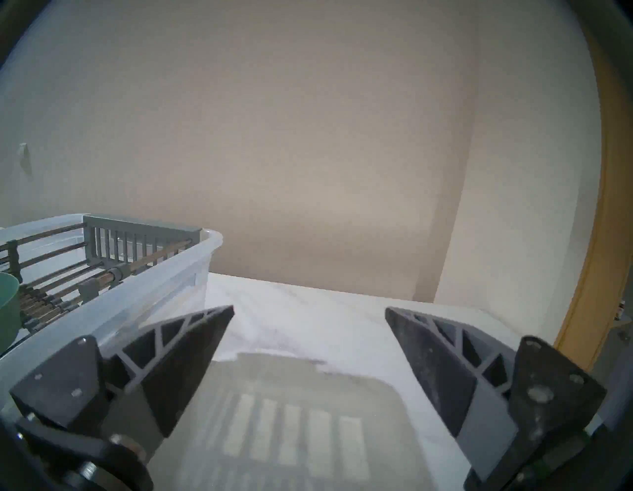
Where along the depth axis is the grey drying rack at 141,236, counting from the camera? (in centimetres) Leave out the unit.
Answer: 36.0
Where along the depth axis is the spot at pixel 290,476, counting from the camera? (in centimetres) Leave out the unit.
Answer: 23.9
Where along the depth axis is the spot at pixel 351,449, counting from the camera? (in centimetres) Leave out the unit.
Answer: 28.4
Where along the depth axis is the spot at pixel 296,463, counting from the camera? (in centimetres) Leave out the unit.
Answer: 25.6
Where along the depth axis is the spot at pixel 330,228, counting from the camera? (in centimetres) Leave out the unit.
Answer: 101.8
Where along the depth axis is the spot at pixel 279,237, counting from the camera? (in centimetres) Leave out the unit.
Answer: 102.0
